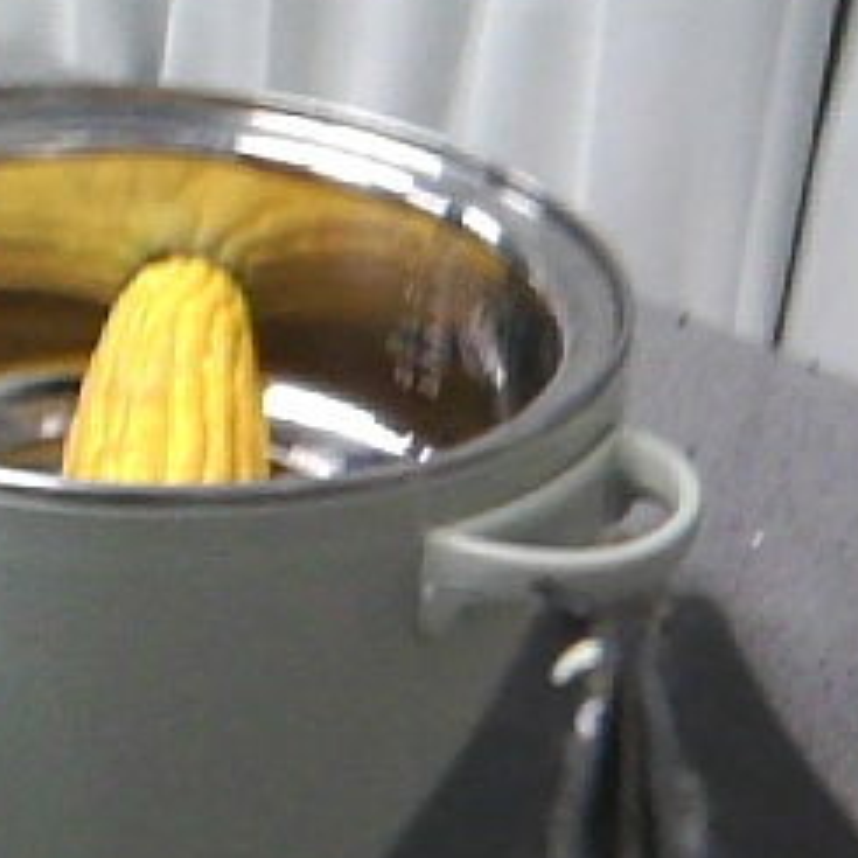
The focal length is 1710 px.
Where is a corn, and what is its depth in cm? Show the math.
Location: (176, 390)
Edge pixels: (89, 369), (257, 369)
Apparent span = 257 - 89 = 168 px
True span: about 4.3 cm
Depth = focal length * true span / apparent span = 1710 * 4.3 / 168 = 43.8 cm
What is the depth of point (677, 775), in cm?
8.4
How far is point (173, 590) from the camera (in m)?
0.33
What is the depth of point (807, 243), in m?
0.76
